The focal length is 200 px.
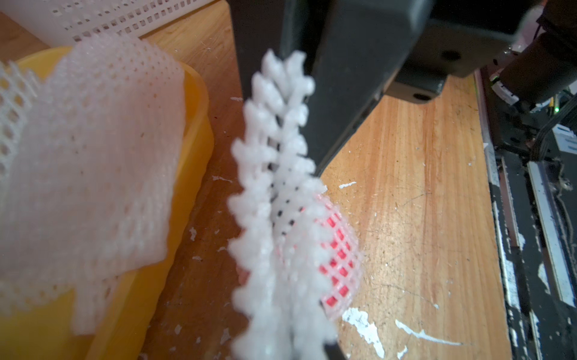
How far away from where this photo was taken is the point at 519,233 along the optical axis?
9.05 inches

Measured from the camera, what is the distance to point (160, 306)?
184 millimetres

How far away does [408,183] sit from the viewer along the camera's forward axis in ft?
0.847

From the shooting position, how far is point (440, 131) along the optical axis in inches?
12.05

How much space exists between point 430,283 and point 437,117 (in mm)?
240

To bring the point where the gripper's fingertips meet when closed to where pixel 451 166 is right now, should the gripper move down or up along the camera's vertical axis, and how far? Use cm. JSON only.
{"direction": "up", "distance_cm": 6.0}

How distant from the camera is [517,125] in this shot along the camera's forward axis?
0.982 ft

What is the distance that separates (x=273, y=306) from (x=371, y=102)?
68mm

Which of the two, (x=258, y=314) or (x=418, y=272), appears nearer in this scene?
(x=258, y=314)

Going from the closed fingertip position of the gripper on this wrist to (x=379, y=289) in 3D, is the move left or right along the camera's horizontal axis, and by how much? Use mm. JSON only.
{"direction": "right", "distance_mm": 85}

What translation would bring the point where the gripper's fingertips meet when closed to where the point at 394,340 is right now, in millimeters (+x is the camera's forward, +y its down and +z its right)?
(81, 86, 89)

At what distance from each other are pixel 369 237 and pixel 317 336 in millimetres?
178

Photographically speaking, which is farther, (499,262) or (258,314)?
(499,262)

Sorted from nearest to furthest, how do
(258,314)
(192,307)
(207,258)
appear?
(258,314) < (192,307) < (207,258)

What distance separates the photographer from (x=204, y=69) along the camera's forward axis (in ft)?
1.035

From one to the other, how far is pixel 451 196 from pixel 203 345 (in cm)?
30.5

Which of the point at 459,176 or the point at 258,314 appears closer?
the point at 258,314

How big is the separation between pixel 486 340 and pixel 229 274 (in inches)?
9.40

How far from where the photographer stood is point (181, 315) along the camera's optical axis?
18.2 cm

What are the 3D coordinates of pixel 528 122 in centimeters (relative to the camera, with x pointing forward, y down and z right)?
(29.8, -7.2, 35.0)

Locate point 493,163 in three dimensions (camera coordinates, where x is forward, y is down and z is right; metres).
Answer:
(0.280, -0.013, 0.280)

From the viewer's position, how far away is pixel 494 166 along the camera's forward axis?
10.94 inches

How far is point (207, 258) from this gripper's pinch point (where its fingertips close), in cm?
14.5

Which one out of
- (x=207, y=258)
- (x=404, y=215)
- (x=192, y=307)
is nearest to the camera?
(x=192, y=307)

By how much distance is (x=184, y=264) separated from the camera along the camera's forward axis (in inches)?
8.00

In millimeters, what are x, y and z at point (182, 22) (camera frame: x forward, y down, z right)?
(345, -244, -188)

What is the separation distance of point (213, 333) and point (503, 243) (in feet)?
1.027
